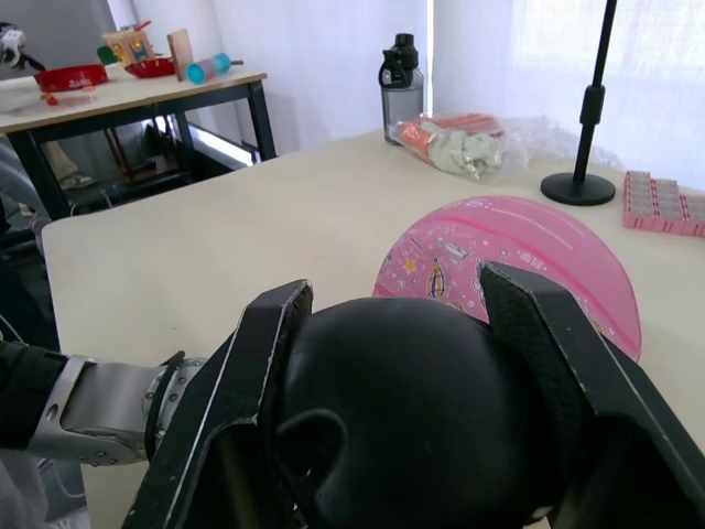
Q1. Tell me the distance between the camera and pixel (x=678, y=55). Measure in millimeters.
A1. 620

Q2. Quick one: how much further out is pixel (x=702, y=123) than pixel (x=139, y=441)? Measure in millimeters.
A2. 357

Q3. I want to know how far pixel (x=409, y=326) is from pixel (x=702, y=123). Measure in millimeters.
A3. 777

Q4. From the camera's point of view, which is nearer: pixel (x=274, y=487) or pixel (x=100, y=418)?
A4. pixel (x=274, y=487)

Q5. What's the range from the camera to pixel (x=345, y=150)? Measure in millimeters.
A5. 929

Q6. What's the distance from my viewpoint to pixel (x=409, y=326)? Measure in millimeters.
A6. 72

